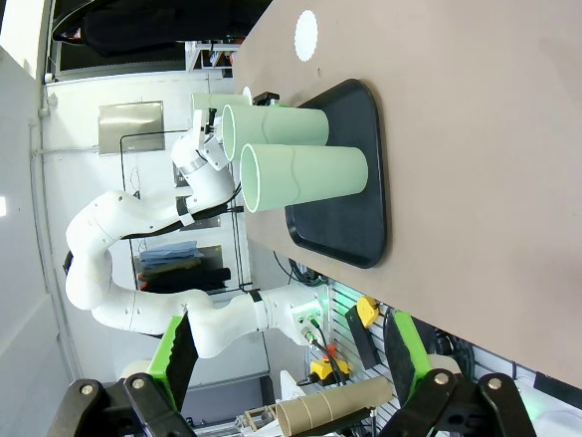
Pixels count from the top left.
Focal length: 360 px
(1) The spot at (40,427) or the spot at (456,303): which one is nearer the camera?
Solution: the spot at (456,303)
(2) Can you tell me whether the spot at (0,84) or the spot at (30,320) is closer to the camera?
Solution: the spot at (0,84)
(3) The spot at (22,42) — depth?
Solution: 2.80 m
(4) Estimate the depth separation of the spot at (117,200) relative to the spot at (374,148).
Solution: 0.32 m
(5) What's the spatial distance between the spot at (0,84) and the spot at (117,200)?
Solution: 2.84 m
